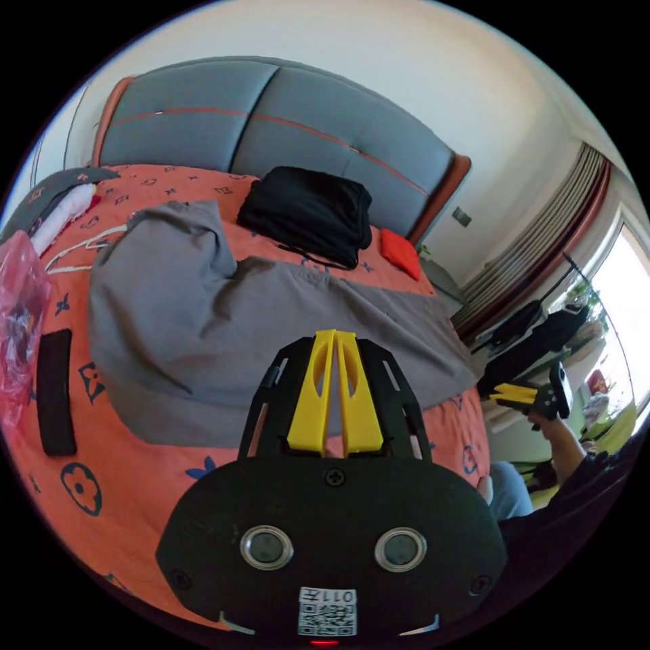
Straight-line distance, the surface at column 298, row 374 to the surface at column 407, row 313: 0.528 m.
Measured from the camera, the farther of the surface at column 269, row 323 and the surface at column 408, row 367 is the surface at column 408, row 367.
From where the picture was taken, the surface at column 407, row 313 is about 0.545 m away.
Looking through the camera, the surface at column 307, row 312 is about 0.344 m away.
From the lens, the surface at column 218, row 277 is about 0.297 m away.
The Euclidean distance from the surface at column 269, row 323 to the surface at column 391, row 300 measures 0.374 m.
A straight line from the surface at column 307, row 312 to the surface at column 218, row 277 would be 0.172 m long.
